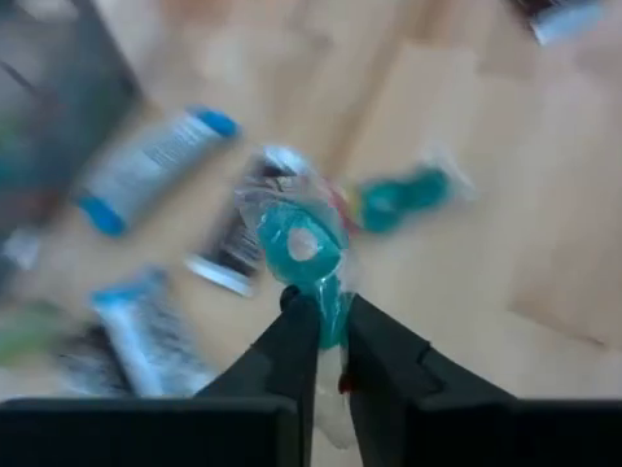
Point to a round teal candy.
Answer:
(299, 244)

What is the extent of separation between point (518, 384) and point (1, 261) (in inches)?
9.82

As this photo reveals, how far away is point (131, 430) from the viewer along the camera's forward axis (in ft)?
0.11

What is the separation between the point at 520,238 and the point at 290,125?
12.9 cm

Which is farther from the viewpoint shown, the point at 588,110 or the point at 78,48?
the point at 78,48

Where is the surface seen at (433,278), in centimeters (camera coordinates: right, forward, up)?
(5.0, 17.5, -1.8)

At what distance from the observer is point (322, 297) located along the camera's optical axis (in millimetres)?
103

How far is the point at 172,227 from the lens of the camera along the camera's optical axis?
215mm

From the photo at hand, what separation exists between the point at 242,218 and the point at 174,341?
0.06 m

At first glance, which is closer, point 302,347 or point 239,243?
point 302,347

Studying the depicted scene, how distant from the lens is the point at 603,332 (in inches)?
6.03

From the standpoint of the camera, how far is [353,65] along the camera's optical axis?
9.71 inches

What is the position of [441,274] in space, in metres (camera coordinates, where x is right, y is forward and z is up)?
(0.053, 0.175, -0.017)

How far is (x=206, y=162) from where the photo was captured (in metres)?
0.23

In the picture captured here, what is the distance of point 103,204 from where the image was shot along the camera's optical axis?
21.4cm

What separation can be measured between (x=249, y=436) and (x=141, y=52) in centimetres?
32.5

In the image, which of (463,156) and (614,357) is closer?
(614,357)

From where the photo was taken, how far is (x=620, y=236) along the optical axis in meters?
0.17
